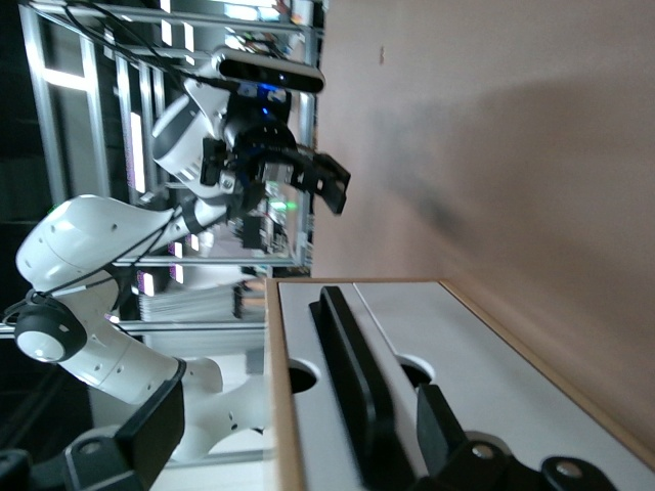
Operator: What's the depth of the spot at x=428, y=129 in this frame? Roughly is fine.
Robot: Relative to the camera, the spot at x=428, y=129 sits at a depth of 50 centimetres.
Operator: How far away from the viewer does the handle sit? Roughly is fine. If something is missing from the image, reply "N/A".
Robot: The camera sees the handle at a depth of 24 centimetres.
